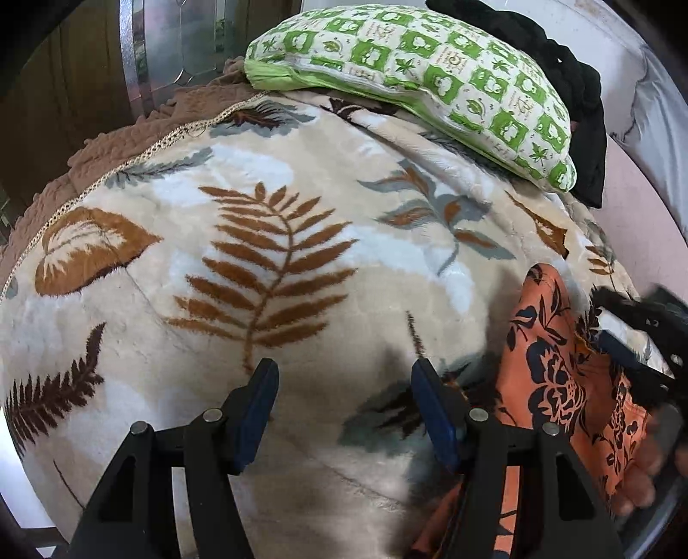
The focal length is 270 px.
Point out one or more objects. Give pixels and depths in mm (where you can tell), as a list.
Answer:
- green-and-white checked pillow (430,78): 214 mm
- leaf-patterned blanket (267,241): 176 mm
- black cloth (572,90)

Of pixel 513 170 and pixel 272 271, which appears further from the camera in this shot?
pixel 513 170

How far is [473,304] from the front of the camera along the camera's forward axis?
0.178m

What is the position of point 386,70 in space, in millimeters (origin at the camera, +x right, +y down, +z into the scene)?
(51, -266, 224)

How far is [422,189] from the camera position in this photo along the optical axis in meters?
0.237

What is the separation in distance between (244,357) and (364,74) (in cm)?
32.6

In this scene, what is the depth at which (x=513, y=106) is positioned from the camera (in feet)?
0.644

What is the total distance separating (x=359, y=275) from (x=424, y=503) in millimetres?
147

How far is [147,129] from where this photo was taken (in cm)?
21.0

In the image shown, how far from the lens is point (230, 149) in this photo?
0.228 meters

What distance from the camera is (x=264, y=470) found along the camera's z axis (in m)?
0.103

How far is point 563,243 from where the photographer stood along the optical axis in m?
0.261

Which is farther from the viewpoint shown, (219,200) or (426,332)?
(219,200)

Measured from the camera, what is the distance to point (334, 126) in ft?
0.860

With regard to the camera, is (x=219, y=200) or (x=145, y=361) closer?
(x=145, y=361)

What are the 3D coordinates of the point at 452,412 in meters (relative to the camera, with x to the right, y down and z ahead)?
(0.036, 0.039, 0.077)

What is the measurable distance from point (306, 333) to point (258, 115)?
11.51 inches

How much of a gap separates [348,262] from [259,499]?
15.2cm
